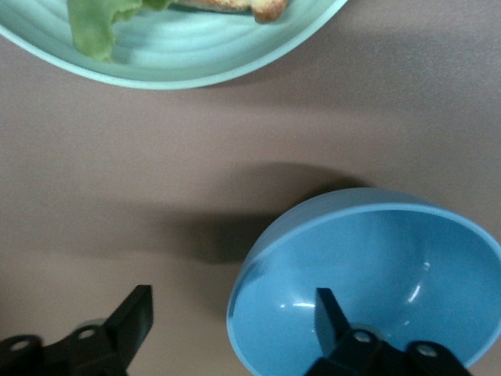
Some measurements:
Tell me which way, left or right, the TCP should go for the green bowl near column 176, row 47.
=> The lateral correction needed for the green bowl near column 176, row 47 is to the left.
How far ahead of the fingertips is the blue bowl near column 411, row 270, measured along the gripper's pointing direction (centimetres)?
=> The gripper's remaining advance to be level with the blue bowl near column 411, row 270 is 2.6 centimetres.
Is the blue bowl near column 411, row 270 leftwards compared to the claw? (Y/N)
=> N
